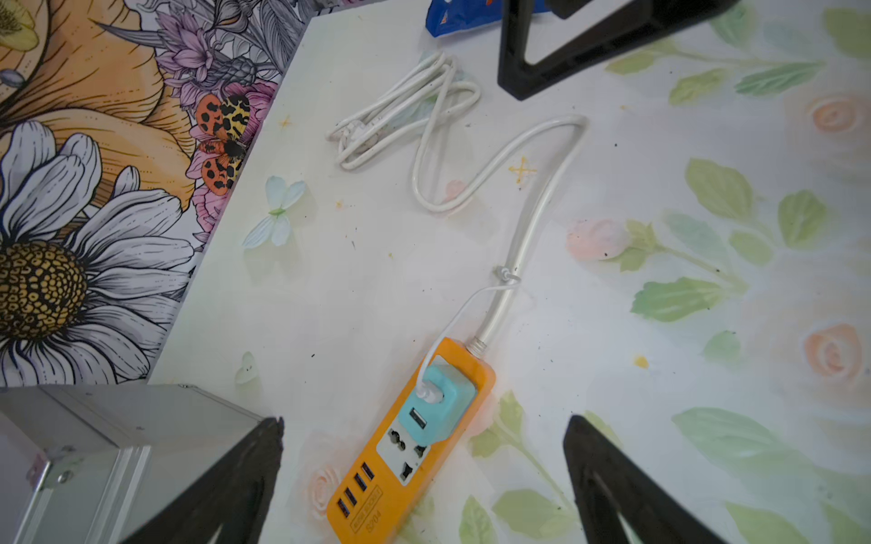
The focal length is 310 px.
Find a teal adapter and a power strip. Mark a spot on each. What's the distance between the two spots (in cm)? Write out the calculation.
Teal adapter: at (428, 420), depth ≈ 21.6 cm
Power strip: at (394, 469), depth ≈ 22.5 cm
Gap across the image ≈ 4.6 cm
Depth gap = 22.5 − 21.6 = 0.9 cm
Total distance = √(gap across the image² + depth gap²) = √(4.6² + 0.9²) = 4.7 cm
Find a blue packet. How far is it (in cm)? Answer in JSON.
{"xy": [449, 19], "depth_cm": 36.7}
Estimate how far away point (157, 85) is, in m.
0.403
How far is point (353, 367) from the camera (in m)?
0.299
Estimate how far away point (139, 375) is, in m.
0.437
